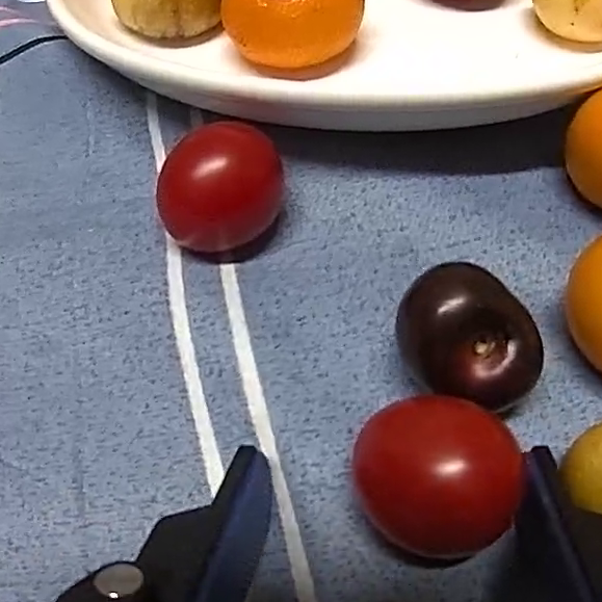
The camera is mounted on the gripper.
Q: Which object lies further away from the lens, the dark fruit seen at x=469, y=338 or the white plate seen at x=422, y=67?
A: the white plate
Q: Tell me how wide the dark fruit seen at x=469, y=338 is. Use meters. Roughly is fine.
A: about 0.03 meters
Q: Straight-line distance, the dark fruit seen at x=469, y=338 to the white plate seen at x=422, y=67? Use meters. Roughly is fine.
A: about 0.11 meters
